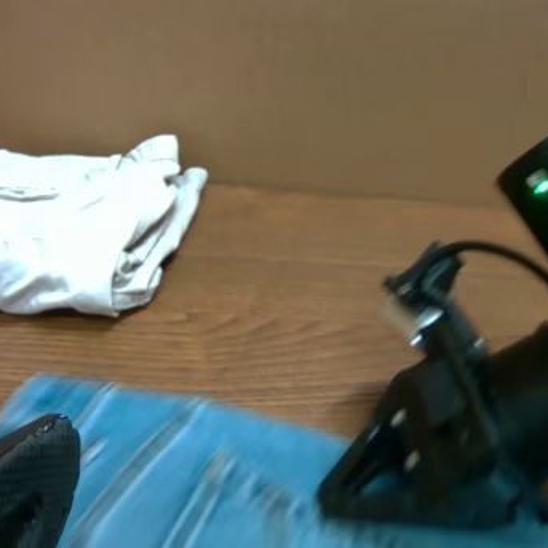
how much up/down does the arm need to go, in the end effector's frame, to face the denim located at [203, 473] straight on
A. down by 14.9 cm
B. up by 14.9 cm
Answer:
A
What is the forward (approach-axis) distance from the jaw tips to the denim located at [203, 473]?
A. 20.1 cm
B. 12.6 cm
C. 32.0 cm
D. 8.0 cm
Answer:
B
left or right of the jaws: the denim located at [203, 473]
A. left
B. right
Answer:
A
